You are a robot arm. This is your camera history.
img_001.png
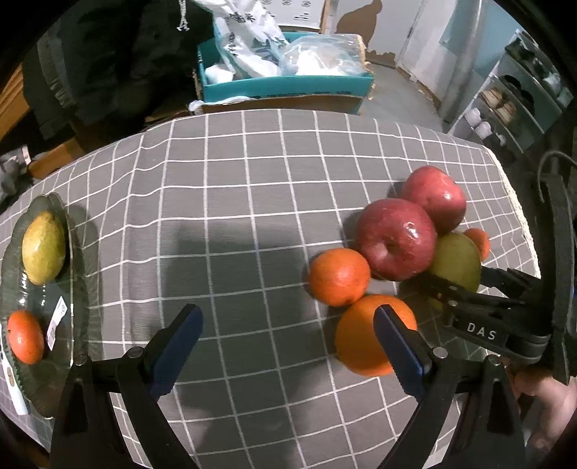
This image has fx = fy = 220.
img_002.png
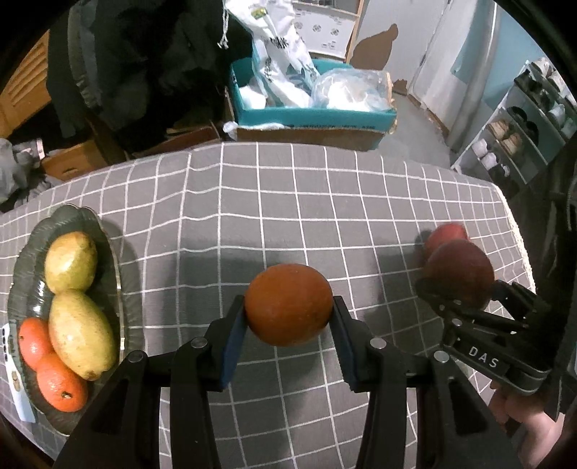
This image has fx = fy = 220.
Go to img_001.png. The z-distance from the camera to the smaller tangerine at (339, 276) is 0.145 m.
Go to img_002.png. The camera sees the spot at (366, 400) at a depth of 0.158 m.
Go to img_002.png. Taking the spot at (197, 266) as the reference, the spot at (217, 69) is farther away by 0.182 m.
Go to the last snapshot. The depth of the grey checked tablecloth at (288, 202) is 0.229 m.
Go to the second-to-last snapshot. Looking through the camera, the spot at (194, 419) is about 0.115 m away.
